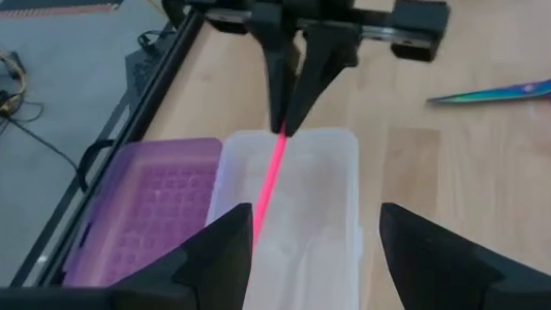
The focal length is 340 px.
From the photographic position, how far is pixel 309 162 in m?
0.335

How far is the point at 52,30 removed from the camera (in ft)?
8.634

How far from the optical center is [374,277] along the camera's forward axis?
0.875 ft

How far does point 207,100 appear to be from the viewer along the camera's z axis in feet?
1.423

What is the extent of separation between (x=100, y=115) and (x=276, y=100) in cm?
197.7

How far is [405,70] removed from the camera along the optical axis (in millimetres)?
370

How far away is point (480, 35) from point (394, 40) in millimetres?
227

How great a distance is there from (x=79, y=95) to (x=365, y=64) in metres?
2.159

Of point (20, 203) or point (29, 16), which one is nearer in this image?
point (20, 203)

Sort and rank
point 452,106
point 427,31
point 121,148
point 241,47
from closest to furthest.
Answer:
point 427,31, point 452,106, point 121,148, point 241,47

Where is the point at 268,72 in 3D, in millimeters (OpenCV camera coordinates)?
(-5, -56, 232)

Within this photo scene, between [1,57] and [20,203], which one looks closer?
[20,203]

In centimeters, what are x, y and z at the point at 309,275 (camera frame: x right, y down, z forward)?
(2.9, 10.2, 28.0)

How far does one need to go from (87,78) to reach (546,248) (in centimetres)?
244.2

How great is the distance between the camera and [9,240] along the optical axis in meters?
1.639

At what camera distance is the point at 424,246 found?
0.077m

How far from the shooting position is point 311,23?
0.742 feet

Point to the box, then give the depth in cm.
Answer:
(306,210), 31.2 cm
